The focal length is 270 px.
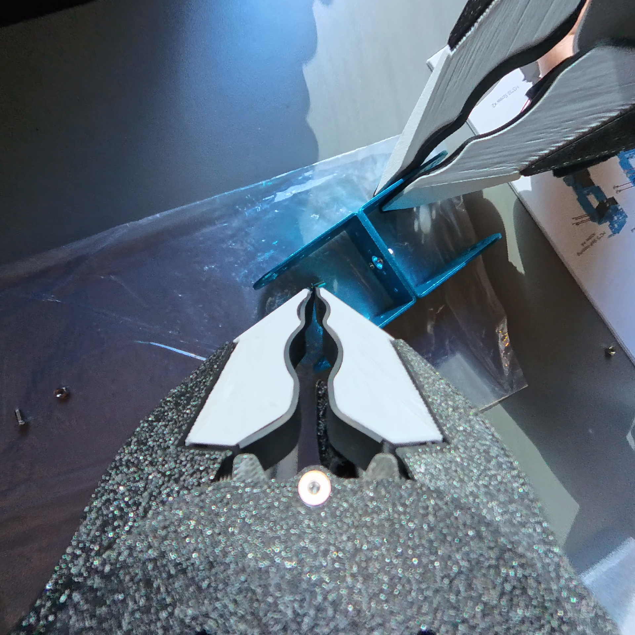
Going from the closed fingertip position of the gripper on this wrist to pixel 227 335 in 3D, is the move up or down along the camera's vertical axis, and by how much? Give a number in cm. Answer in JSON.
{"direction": "down", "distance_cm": 2.5}

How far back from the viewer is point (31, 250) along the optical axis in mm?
138

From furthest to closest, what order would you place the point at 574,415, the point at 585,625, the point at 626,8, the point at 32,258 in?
the point at 574,415
the point at 32,258
the point at 626,8
the point at 585,625

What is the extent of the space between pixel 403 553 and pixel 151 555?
0.134 feet

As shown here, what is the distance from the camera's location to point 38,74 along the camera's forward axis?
0.14 metres

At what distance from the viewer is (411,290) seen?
5.53 inches

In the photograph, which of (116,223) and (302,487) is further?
(116,223)

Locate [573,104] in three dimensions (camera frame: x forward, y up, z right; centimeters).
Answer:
(9.7, 7.7, 9.3)

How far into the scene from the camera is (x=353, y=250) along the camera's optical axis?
0.16m

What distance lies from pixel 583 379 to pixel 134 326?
0.925ft

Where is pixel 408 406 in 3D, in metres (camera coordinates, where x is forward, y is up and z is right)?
(0.072, -0.024, 0.025)

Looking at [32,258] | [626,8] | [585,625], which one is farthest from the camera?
[32,258]

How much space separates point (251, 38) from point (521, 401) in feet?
0.89

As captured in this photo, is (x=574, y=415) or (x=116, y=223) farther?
(x=574, y=415)

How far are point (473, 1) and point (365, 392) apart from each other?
0.484 feet

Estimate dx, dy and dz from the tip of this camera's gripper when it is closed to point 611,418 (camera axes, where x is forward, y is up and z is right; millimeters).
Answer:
(29, -84, 201)

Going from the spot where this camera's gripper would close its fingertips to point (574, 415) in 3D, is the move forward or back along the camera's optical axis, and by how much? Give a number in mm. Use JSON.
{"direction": "forward", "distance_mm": 26}

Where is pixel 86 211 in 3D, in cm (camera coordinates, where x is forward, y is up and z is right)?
(14.1, 5.6, -12.2)

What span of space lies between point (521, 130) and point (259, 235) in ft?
0.41

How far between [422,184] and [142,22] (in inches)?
6.80

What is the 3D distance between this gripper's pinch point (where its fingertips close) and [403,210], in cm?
7.4

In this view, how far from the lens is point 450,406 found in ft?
0.24

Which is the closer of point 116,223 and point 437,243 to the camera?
point 116,223

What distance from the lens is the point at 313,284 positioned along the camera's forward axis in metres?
0.16

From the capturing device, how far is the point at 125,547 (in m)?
0.04

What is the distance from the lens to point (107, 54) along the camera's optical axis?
0.14 metres

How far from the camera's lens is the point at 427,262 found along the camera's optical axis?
0.540ft
